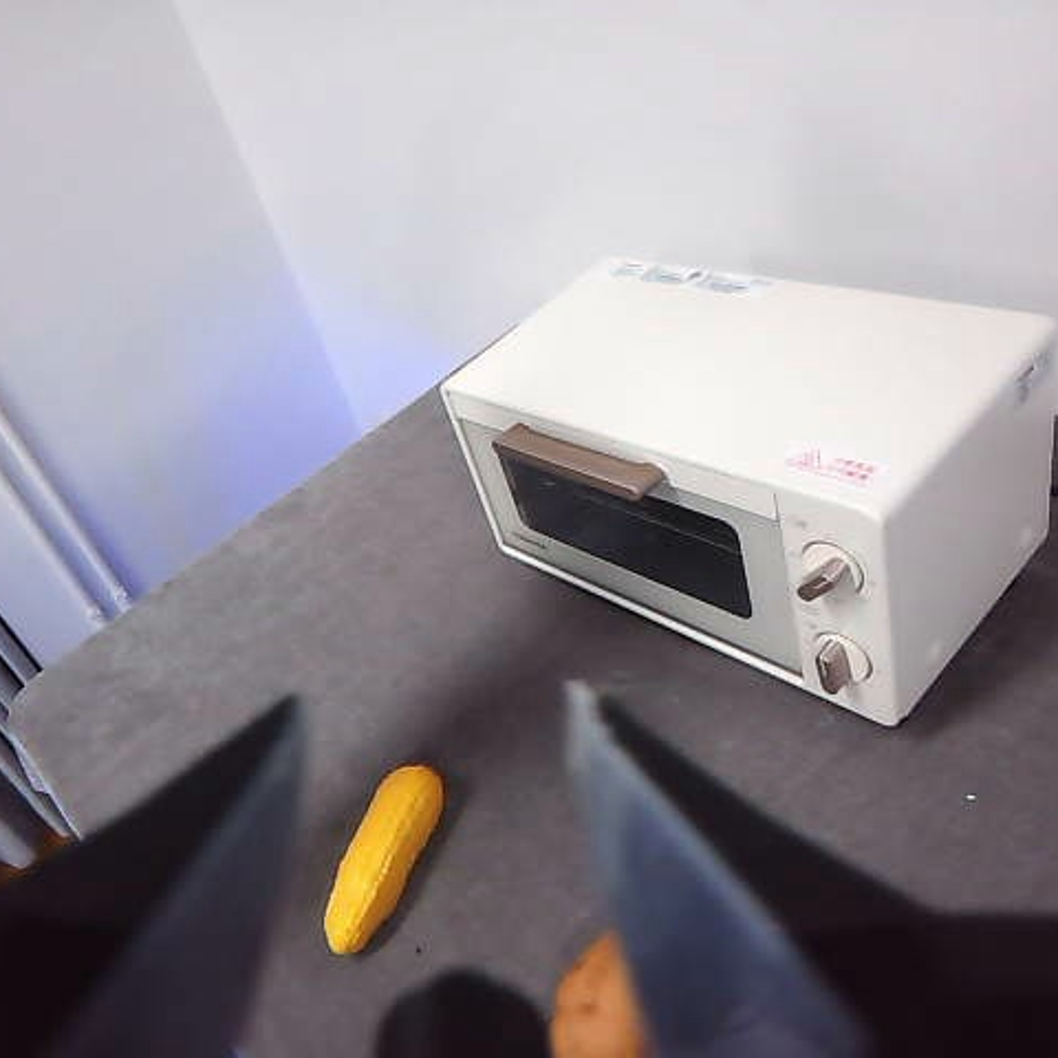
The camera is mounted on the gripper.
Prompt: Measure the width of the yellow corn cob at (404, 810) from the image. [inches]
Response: around 1.7 inches

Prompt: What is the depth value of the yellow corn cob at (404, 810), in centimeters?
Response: around 67.0 centimeters

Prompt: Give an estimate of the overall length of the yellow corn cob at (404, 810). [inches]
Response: around 5.1 inches

